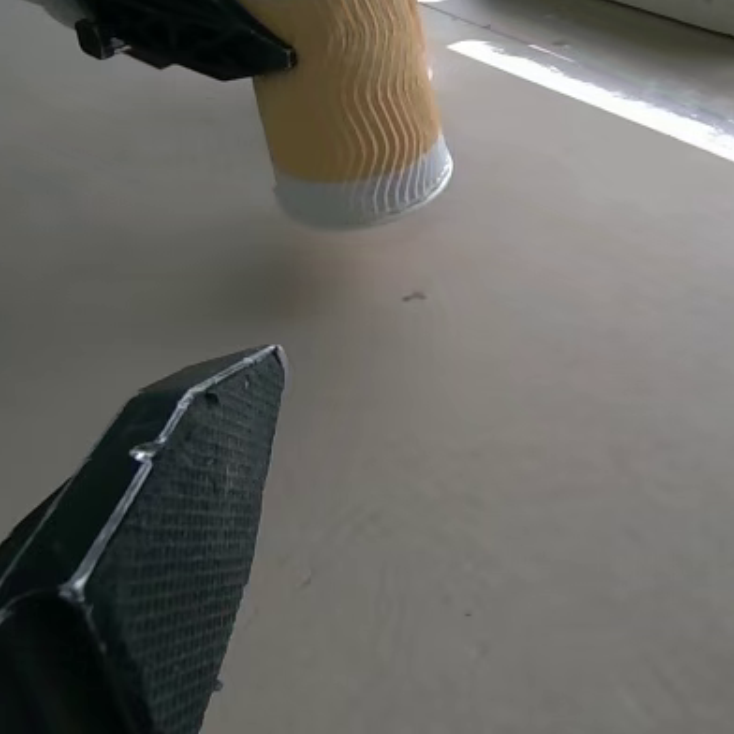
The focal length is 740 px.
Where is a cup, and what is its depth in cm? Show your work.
Pixel: (351, 120)
Endpoints: (257, 97), (426, 61)
Size in the image = √((426 - 257)² + (97 - 61)²) = 173 px
Real size ≈ 6.5 cm
Depth = focal length · real size / size in the image = 740 · 6.5 / 173 = 27.8 cm
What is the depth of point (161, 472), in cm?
6.8
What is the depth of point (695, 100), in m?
0.394
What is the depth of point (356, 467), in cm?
22.2
